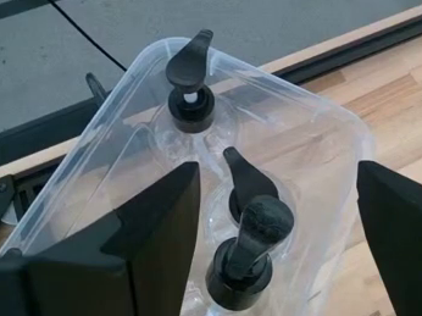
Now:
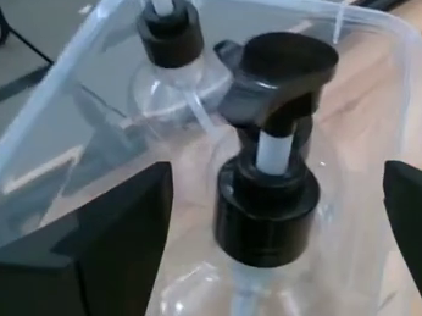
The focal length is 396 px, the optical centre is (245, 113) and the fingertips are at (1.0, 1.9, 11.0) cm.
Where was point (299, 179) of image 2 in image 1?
[259, 272]
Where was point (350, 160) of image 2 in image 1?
[312, 184]
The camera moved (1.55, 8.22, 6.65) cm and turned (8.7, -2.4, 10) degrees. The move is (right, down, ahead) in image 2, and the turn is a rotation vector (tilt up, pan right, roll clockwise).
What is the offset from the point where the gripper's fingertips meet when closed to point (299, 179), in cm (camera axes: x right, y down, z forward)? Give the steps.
In image 1: (259, 272)
Lens distortion: small
With the camera's turn undone = (259, 272) rotated by (-8.7, 2.4, -10) degrees = (313, 341)
Parallax in y = 341 - 179 = 162 px
Pixels from centre = 341 - 113 = 228 px
Depth = (focal length · move down - pixels from centre · move ahead) / parallax = (396 · 8.22 - 228 · 6.65) / 162 = (3255.12 - 1516.2) / 162 = 1738.92 / 162 = 10.7 cm
Right of the camera = (x - centre x) · depth / focal length = (299 - 245) · 10.7 / 396 = 1.5 cm
Down from the camera = (y - centre y) · depth / focal length = (179 - 113) · 10.7 / 396 = 1.8 cm
From the fingertips = (right, down, depth) - fingertips = (1.5, 1.8, 10.7) - (1.0, 1.9, 11.0) = (0.5, -0.1, -0.3) cm
Is that point where the fingertips would close? yes
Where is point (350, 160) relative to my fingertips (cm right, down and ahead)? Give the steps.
In image 1: (312, 184)
Lens distortion: small
With the camera's turn undone = (312, 184) rotated by (-8.7, 2.4, -10) degrees = (349, 234)
Parallax in y = 234 - 160 = 74 px
Pixels from centre = 234 - 113 = 121 px
Depth = (focal length · move down - pixels from centre · move ahead) / parallax = (396 · 8.22 - 121 · 6.65) / 74 = (3255.12 - 804.65) / 74 = 2450.47 / 74 = 33.1 cm
Right of the camera = (x - centre x) · depth / focal length = (350 - 245) · 33.1 / 396 = 8.8 cm
Down from the camera = (y - centre y) · depth / focal length = (160 - 113) · 33.1 / 396 = 3.9 cm
From the fingertips = (right, down, depth) - fingertips = (8.8, 3.9, 33.1) - (1.0, 1.9, 11.0) = (7.8, 2.0, 22.1) cm
Is that point where the fingertips would close? no
